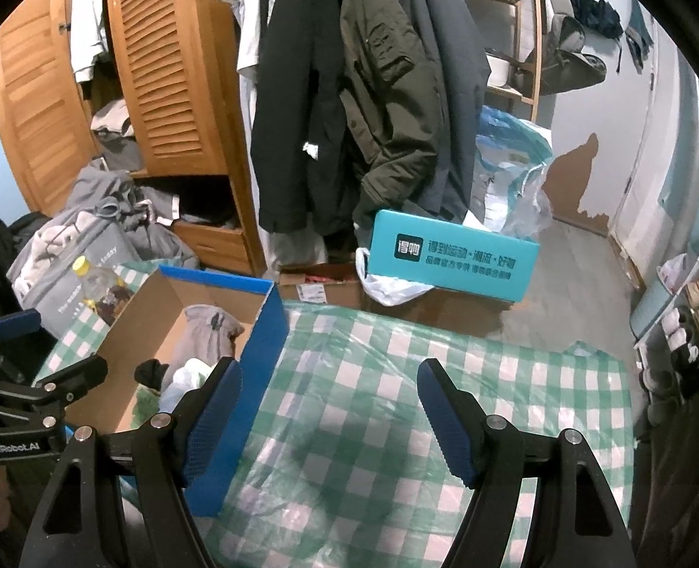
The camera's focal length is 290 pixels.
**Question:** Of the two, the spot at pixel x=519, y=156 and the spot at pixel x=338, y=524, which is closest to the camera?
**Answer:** The spot at pixel x=338, y=524.

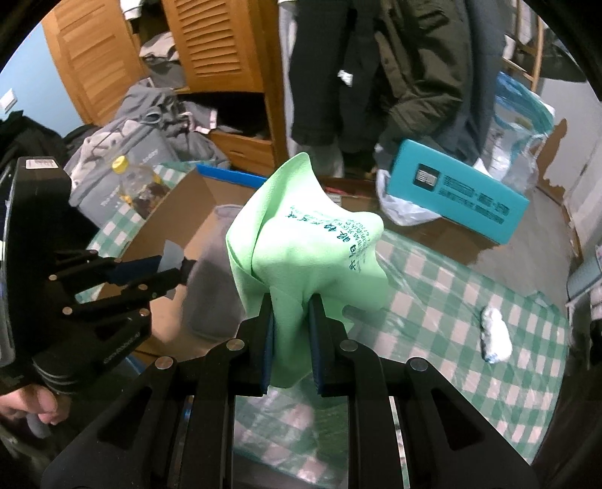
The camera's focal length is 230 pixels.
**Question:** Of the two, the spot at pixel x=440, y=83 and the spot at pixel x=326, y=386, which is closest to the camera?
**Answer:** The spot at pixel x=326, y=386.

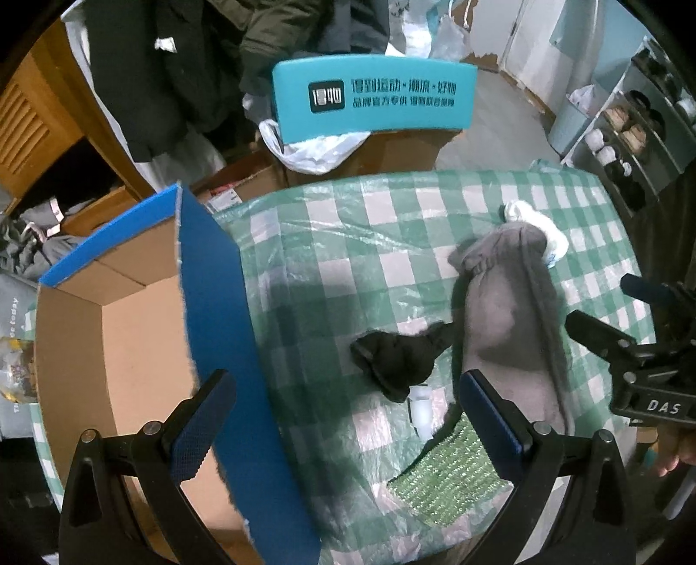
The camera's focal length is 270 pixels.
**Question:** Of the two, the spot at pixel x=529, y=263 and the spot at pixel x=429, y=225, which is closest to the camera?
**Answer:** The spot at pixel x=529, y=263.

